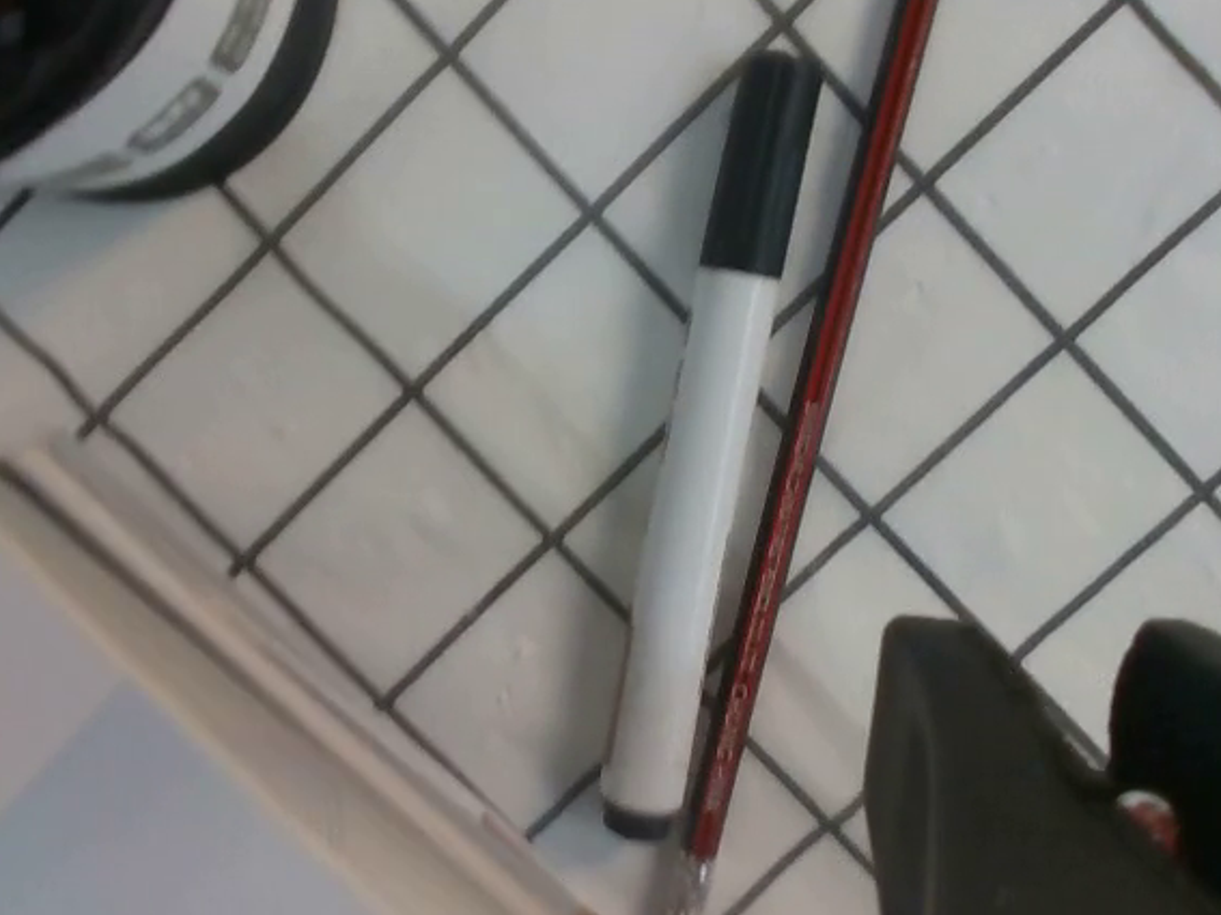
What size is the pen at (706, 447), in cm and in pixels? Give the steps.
Actual size ≈ 14.8 cm
Opposite edges: (631, 838), (782, 54)
Size in pixels = √((782 - 631)² + (838 - 54)²) = 798 px
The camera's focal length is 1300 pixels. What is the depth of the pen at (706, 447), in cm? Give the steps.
Depth = focal length · actual size / size in pixels = 1300 · 14.8 / 798 = 24.1 cm
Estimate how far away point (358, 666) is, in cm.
26.2
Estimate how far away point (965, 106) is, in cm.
24.1
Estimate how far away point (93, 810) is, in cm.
20.4
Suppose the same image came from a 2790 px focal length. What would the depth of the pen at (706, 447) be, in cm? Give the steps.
Depth = focal length · actual size / size in pixels = 2790 · 14.8 / 798 = 51.7 cm
